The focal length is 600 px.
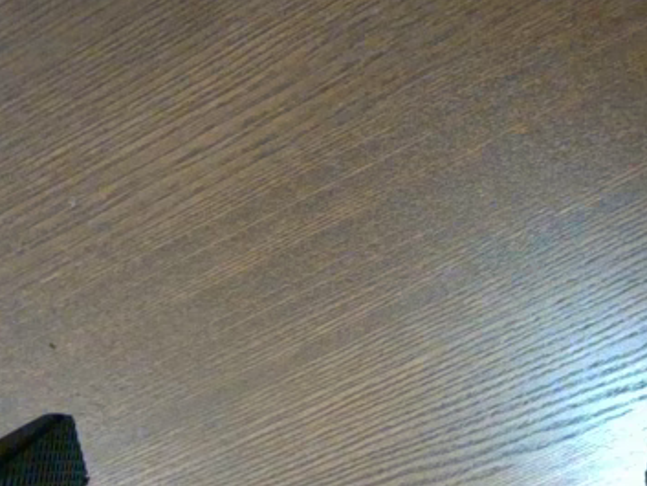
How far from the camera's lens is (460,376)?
0.256m

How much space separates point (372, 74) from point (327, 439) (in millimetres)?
158

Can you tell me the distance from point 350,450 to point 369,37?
176mm

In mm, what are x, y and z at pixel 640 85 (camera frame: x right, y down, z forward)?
(125, -62, 225)

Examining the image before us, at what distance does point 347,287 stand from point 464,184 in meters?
0.065

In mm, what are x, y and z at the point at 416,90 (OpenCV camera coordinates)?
(38, -60, 233)

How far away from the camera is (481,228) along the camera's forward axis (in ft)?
0.793

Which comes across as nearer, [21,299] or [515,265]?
[515,265]

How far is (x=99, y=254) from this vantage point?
0.257m

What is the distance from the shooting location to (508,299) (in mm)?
247

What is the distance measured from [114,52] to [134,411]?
6.07 inches

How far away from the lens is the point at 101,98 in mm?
244

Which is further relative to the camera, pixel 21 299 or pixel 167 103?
pixel 21 299

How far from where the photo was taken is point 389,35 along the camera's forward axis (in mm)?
230

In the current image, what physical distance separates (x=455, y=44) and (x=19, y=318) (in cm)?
21.7

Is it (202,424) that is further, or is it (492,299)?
(202,424)

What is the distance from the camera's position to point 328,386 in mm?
261

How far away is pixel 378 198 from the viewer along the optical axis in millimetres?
243

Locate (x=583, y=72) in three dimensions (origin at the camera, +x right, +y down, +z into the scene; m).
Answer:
(0.103, -0.067, 0.226)

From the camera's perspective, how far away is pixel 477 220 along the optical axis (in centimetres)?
24.1

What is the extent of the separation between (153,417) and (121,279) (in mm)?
64
